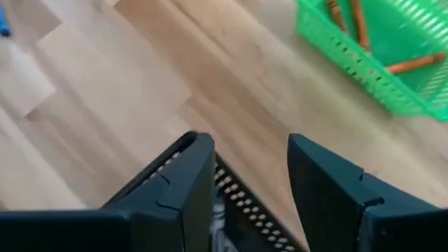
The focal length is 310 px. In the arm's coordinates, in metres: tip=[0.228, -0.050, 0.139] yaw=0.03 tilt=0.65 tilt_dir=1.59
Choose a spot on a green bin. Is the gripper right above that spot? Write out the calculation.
Green bin: pixel (399, 29)
Going straight down, the gripper lands at: (237, 168)
Offset right in the image ≈ 0.161 m
Offset up in the image ≈ 0.133 m
Image right, in the arm's axes = (cos(yaw), sin(yaw)) = (cos(0.03), sin(0.03)) = (1.000, 0.030)
Image up, in the arm's axes = (-sin(yaw), cos(yaw)) = (-0.030, 1.000)
Move = offset right × image right + offset up × image up = 0.161 × (1.000, 0.030) + 0.133 × (-0.030, 1.000) = (0.157, 0.138) m
New position = tip + move = (0.228, -0.050) + (0.157, 0.138) = (0.385, 0.088) m
Distance to move = √(0.157² + 0.138²) = 0.209 m
Lined up (within 0.02 m)? 0.209 ≥ 0.02, so no
